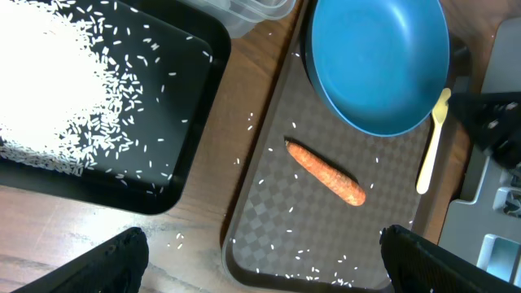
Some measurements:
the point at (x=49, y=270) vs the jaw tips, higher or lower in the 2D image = lower
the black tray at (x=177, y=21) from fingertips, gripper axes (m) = left by 0.081; up by 0.069; forward by 0.210
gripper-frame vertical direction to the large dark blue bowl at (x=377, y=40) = up
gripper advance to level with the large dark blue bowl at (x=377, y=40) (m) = 0.305
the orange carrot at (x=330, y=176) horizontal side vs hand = right
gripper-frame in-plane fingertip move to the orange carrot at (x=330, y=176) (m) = right by 0.084; down by 0.104
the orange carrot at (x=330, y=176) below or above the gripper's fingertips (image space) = above
